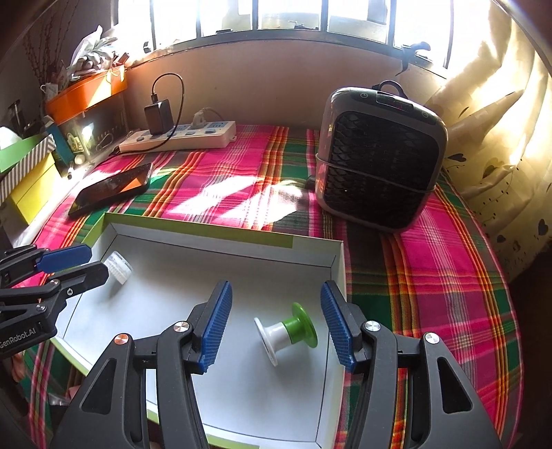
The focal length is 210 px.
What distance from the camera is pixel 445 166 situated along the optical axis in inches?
13.66

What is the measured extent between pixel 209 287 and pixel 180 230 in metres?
0.06

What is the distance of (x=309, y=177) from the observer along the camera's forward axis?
0.26m

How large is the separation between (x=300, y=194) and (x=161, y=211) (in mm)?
166

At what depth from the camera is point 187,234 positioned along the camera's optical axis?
0.18 meters

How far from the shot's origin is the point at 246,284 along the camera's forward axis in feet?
0.55

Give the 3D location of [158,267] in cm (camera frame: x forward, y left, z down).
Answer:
(17.4, 10.7, 3.3)

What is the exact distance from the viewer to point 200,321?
7.9 cm

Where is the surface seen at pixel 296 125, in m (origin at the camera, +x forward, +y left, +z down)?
(0.416, -0.047, -0.227)

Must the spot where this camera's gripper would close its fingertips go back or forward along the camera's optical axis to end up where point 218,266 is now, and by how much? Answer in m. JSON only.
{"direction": "forward", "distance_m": 0.048}

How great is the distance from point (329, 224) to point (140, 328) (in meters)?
0.20

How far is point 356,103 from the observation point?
0.14 m

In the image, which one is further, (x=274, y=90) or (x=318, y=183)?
(x=274, y=90)

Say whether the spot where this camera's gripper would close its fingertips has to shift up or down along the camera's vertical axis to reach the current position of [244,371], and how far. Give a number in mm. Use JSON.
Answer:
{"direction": "down", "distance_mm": 58}

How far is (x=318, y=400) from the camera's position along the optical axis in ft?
0.34

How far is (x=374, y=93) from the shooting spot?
5.16 inches

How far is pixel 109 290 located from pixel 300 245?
0.602ft

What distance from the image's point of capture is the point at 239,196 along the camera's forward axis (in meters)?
0.24

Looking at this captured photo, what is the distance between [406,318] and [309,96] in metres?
0.42

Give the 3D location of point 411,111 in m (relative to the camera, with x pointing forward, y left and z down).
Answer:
(0.121, -0.107, -0.094)

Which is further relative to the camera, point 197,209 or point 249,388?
point 197,209

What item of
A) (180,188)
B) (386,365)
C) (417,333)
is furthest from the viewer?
(180,188)

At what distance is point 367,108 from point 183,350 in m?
0.19

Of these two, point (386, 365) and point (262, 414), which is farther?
point (262, 414)

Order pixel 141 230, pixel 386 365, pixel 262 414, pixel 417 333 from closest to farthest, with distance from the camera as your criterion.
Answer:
pixel 386 365 < pixel 262 414 < pixel 417 333 < pixel 141 230

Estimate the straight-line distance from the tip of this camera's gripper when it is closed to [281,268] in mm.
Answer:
47

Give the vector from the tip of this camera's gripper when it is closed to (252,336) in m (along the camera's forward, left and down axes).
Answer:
(0.009, 0.017, 0.038)
